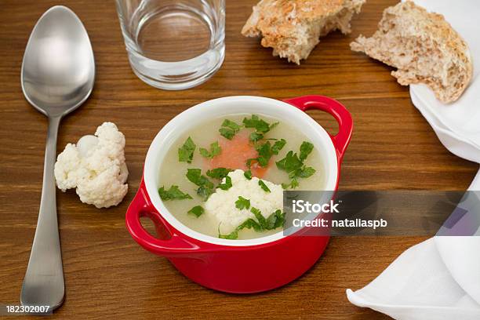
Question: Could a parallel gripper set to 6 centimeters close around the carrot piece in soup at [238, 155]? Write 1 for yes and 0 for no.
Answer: 1

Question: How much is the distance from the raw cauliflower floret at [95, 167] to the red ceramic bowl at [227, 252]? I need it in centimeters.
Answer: 10.8 centimeters

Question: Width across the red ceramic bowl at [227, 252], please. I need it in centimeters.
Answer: 11.1 centimeters

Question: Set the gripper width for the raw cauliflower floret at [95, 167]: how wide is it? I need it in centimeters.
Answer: 4.3 centimeters

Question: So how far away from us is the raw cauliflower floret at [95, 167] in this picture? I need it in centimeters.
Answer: 60.8 centimeters

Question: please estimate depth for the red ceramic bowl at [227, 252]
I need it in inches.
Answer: 21.6 inches

